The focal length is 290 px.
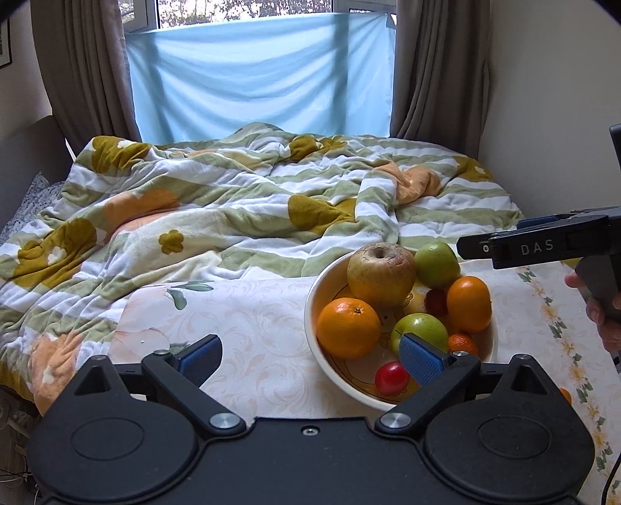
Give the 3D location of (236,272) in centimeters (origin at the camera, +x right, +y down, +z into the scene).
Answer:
(-15.7, 0.1, 60.3)

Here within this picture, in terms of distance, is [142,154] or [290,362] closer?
[290,362]

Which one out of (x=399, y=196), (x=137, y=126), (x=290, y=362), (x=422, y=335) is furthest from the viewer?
(x=137, y=126)

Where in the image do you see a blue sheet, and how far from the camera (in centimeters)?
(260, 78), 113.3 centimeters

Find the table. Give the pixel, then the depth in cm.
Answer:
(241,322), 30.2 cm

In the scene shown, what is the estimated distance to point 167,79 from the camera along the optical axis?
106.1 centimetres

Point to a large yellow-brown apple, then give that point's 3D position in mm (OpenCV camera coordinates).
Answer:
(380, 272), at (65, 0, 265)

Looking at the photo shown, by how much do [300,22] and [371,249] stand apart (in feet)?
4.236

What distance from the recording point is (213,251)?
651 millimetres

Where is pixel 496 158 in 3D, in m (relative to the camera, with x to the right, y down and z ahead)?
(0.826, -0.505, 1.024)

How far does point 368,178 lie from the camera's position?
787 mm

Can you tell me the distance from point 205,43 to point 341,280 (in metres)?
1.357

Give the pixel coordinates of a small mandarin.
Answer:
(462, 345)

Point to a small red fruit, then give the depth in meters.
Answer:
(392, 378), 0.222 meters

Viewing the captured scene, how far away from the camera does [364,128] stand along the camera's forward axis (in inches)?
53.58

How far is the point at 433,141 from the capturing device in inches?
48.93

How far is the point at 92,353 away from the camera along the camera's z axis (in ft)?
1.463

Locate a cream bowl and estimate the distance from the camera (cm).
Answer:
[310, 310], 27.0 cm

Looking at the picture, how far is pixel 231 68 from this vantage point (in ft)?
3.549

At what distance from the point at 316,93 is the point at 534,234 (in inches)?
53.41

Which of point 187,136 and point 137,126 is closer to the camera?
point 137,126

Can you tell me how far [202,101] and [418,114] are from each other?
3.403ft

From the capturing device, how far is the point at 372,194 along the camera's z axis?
716mm
